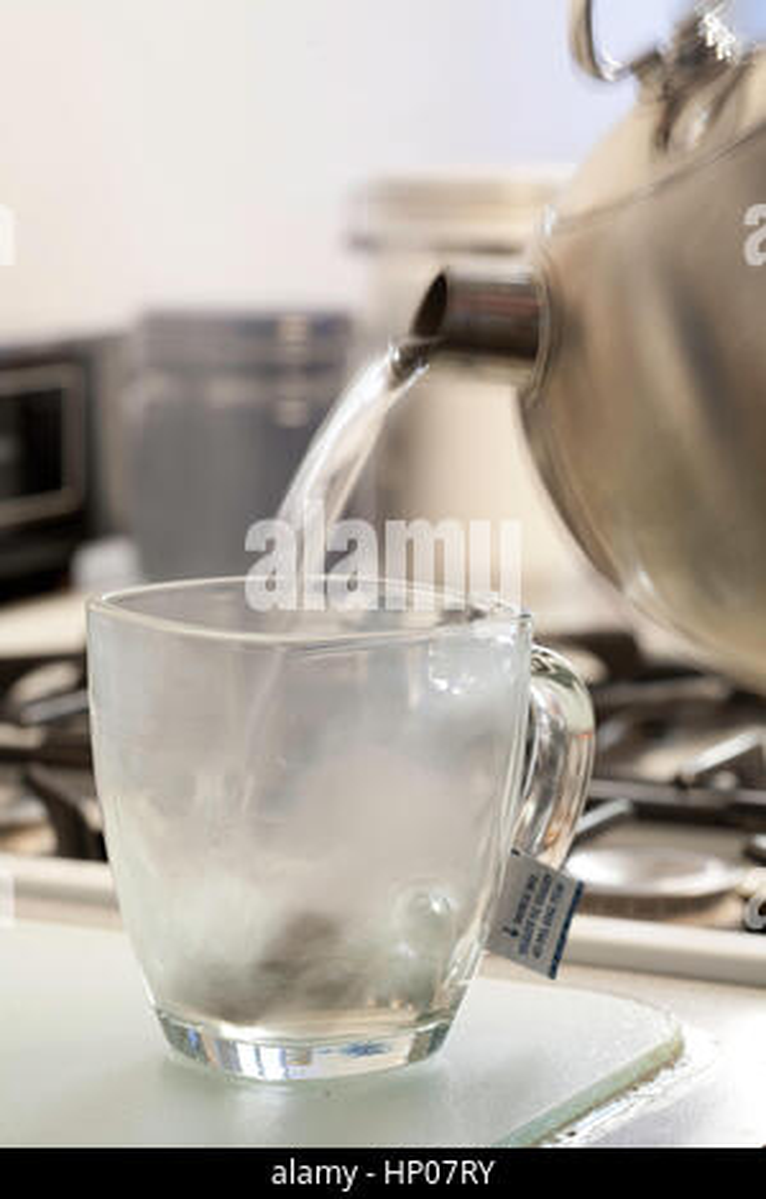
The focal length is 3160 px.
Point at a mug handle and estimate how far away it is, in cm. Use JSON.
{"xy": [555, 758], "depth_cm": 61.7}
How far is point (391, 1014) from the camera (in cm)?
57.5
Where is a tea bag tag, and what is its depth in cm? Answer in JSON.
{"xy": [534, 914], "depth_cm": 62.2}
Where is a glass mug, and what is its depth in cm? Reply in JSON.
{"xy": [320, 809], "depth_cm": 55.9}
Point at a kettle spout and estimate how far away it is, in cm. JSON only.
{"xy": [483, 320], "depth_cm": 70.5}
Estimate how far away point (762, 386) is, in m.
0.679
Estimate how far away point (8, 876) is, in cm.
71.4
